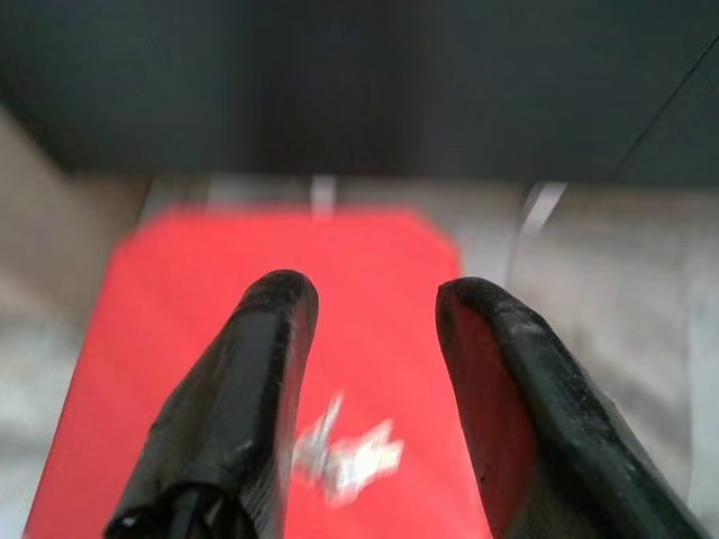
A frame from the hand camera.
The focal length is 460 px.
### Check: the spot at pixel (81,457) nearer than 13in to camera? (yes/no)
yes

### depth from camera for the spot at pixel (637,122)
20.4in

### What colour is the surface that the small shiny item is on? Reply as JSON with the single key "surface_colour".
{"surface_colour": "red"}

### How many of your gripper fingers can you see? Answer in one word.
Two

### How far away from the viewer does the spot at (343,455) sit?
9.3in

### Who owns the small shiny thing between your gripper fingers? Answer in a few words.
Can't tell from the photo.

